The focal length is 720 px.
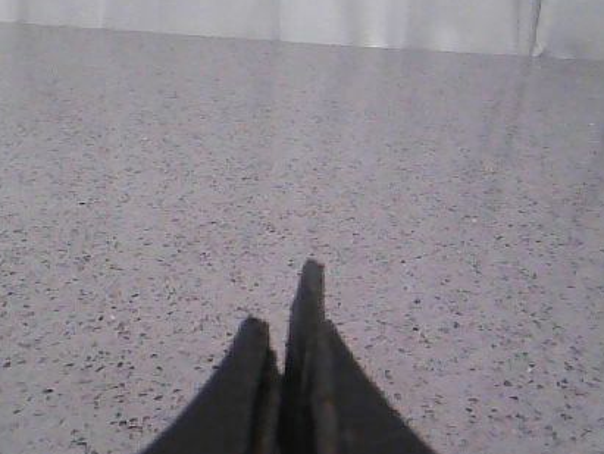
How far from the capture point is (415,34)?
74.1 centimetres

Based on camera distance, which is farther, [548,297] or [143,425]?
[548,297]

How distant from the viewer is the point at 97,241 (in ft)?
1.07

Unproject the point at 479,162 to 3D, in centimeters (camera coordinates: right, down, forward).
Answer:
(11.1, -4.0, 44.9)

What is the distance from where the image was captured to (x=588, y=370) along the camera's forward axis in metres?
0.26

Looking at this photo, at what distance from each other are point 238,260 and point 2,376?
0.11m

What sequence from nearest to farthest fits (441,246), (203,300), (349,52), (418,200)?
(203,300) < (441,246) < (418,200) < (349,52)

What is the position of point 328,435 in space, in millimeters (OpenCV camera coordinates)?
(3, 24, 84)

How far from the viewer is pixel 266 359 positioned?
0.11 m

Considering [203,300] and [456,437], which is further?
[203,300]

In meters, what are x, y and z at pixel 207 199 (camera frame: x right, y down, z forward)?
(-0.049, -0.015, 0.376)

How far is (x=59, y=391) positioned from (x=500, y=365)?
0.15 metres

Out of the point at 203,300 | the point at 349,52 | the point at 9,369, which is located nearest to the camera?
the point at 9,369

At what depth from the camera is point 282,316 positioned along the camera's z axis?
280 millimetres

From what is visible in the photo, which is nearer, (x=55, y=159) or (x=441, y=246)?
(x=441, y=246)

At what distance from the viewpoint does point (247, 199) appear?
1.242ft

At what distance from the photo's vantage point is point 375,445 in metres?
0.08

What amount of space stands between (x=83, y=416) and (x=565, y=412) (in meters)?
0.15

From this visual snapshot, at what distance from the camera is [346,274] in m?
0.31

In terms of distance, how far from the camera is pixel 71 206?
0.36 metres

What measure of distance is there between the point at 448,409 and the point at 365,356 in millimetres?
37

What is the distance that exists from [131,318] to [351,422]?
20.1 centimetres

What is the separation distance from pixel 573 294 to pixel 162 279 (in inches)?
6.84
